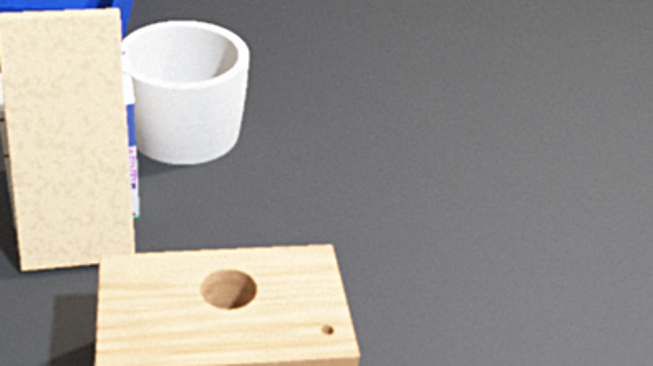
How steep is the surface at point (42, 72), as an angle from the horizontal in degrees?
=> 71 deg.
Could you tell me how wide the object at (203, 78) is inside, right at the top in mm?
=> 62 millimeters.
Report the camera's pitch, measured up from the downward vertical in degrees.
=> 52 deg.
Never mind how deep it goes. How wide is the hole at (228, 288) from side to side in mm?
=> 23 millimeters.
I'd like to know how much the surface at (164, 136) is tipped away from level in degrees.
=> 84 deg.
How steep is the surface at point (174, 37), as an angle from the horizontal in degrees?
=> 89 deg.
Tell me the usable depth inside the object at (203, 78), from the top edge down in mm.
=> 50 millimeters.
